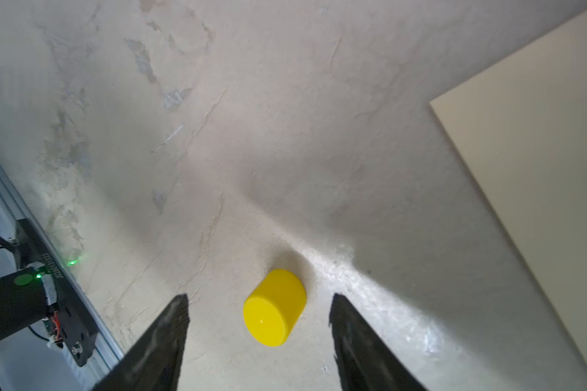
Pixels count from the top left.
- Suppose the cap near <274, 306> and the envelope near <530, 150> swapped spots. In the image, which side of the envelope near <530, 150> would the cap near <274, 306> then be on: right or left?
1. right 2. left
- 1
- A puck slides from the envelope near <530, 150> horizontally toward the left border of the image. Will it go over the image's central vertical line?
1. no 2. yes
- 2
